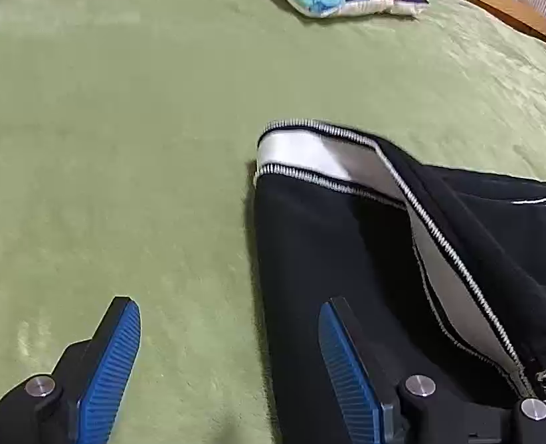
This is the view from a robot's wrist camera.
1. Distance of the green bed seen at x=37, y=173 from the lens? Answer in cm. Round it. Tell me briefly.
I'd estimate 25 cm.
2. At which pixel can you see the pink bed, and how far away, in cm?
I can't see the pink bed here.
